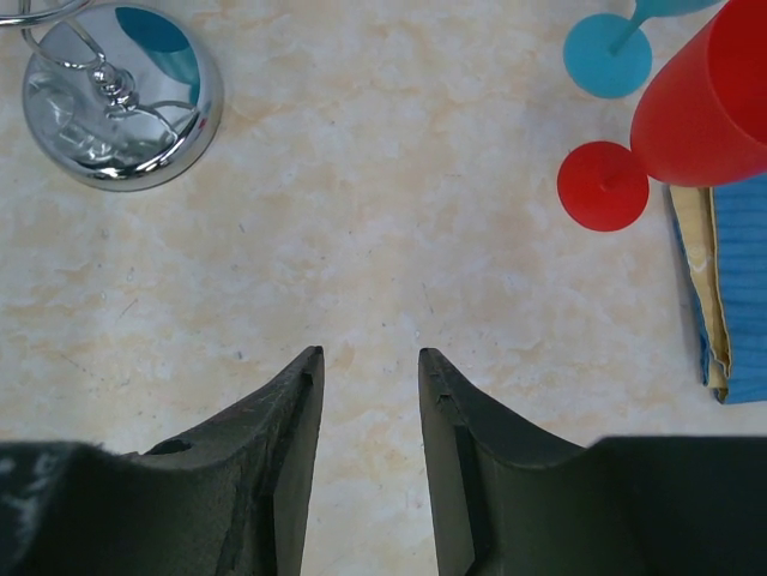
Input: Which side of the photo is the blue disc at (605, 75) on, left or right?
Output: right
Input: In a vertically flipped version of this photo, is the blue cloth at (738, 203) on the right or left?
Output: right
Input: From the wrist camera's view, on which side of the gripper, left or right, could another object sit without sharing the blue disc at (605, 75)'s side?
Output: left
